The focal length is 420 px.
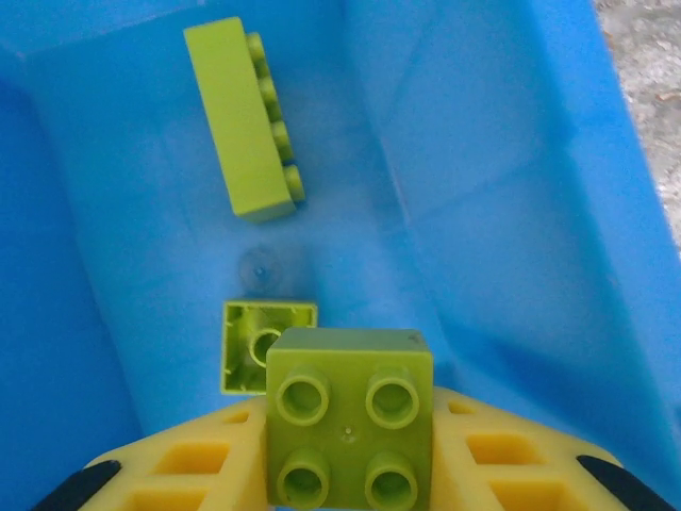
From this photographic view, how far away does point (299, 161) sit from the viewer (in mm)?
166

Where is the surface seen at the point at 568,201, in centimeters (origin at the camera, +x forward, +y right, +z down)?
(6.6, 3.6, -0.9)

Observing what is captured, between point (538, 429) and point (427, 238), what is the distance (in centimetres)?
8.6

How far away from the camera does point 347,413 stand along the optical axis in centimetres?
7.9

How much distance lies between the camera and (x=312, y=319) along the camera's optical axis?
0.14 meters

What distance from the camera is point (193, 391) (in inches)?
6.47

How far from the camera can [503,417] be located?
75mm

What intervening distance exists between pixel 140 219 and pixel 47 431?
79 mm

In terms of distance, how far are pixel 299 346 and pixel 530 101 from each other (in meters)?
0.06

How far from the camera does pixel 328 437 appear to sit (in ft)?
0.26

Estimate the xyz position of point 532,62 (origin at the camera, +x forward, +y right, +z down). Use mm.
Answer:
(64, 30, -30)

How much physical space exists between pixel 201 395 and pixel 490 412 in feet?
0.40

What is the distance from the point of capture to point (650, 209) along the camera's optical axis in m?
0.06

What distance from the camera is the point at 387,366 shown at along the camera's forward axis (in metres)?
0.08

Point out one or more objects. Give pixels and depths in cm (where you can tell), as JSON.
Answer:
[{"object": "blue tray", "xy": [511, 161]}, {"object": "lime-green square brick", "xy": [349, 417], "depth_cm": 7.9}, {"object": "long green brick", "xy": [243, 117], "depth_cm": 13.7}, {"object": "small green brick", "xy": [255, 343], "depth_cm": 14.4}]

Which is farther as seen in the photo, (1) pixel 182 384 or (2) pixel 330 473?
(1) pixel 182 384

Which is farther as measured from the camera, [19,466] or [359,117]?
[359,117]
